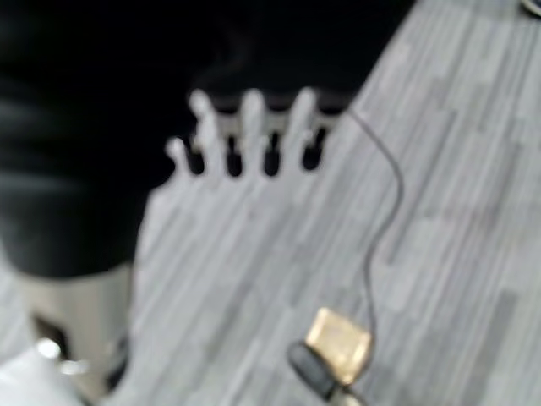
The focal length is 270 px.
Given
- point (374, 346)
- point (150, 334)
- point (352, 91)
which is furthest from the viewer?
point (150, 334)

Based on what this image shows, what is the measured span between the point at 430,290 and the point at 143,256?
2.257 ft

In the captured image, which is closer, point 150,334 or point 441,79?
point 150,334

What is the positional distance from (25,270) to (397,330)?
634mm

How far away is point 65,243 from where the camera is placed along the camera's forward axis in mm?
108

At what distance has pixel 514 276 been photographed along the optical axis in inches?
21.52

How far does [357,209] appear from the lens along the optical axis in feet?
2.151

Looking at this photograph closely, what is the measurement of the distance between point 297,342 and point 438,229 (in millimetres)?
406

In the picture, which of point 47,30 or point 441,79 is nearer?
point 47,30

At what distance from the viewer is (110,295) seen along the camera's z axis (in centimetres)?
10.8

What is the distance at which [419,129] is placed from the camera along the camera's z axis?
694 millimetres

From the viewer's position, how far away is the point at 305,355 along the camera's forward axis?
0.538 m

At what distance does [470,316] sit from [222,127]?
65.7 cm

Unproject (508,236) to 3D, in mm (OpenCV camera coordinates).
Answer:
(539, 44, 573)

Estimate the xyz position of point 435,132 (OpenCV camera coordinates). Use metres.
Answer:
(0.454, -0.213, 0.684)

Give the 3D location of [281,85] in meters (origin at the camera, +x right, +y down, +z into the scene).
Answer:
(0.007, -0.040, 0.082)

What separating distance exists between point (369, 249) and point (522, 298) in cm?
30.0

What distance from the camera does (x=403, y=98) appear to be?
2.399ft

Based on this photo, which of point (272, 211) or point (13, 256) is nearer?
point (13, 256)

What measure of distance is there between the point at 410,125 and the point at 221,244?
582 millimetres

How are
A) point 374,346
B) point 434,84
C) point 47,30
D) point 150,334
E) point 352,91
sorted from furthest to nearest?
point 434,84
point 150,334
point 374,346
point 352,91
point 47,30

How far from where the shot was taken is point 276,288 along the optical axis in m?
0.632

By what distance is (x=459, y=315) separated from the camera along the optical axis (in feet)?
1.792
